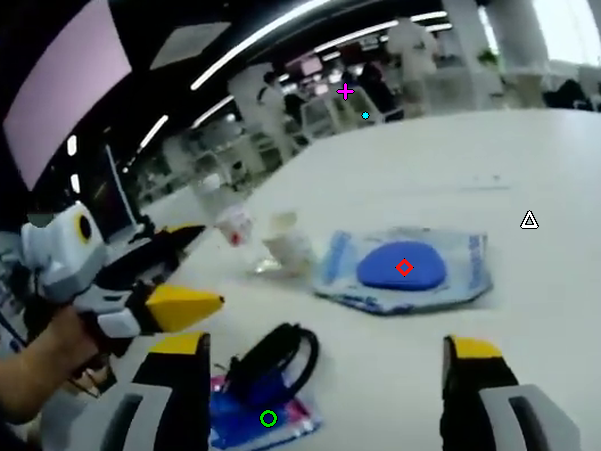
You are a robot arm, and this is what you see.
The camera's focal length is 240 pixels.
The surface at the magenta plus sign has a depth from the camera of 2125 mm.
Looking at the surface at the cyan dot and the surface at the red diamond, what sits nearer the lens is the surface at the red diamond.
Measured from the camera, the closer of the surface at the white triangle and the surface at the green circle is the surface at the green circle.
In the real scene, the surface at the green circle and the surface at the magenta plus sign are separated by 2518 mm, point to point.
